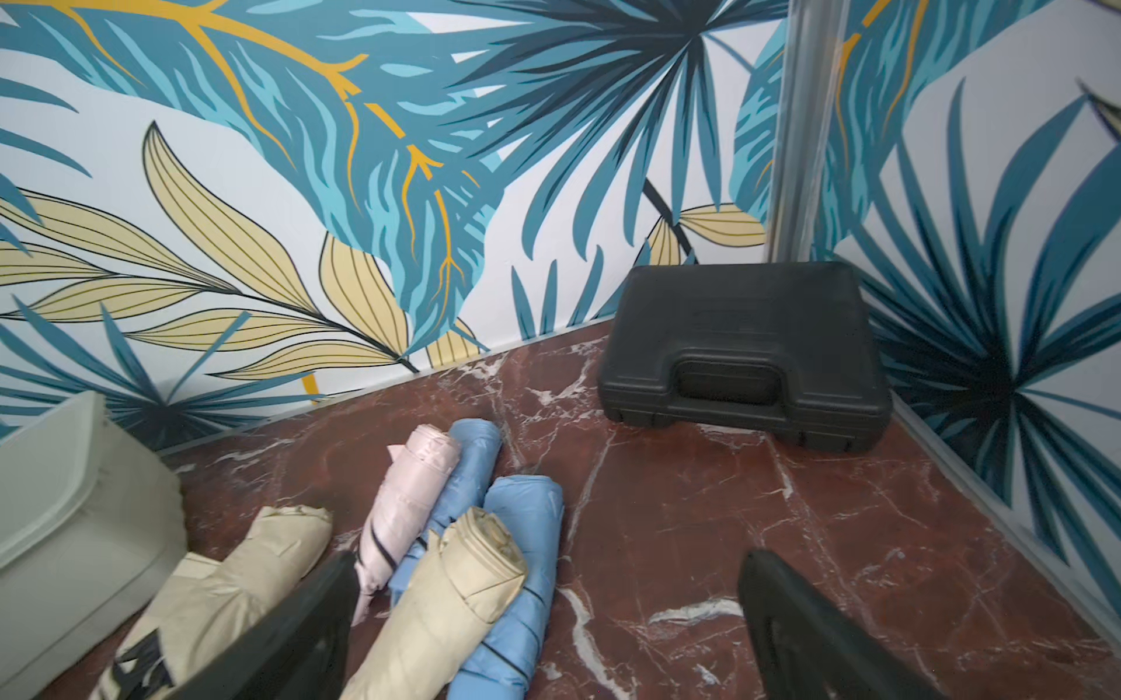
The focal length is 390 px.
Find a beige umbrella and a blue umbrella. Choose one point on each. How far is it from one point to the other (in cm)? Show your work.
Beige umbrella: at (469, 577), depth ≈ 27.3 cm
Blue umbrella: at (523, 499), depth ≈ 34.0 cm
Difference across the image ≈ 4.2 cm
Depth difference = 34.0 - 27.3 = 6.7 cm
Straight-line distance = √(difference across the image² + depth difference²) = √(4.2² + 6.7²) = 7.9 cm
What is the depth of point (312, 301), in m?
0.502
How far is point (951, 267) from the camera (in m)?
0.320
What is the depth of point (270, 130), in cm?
39.0
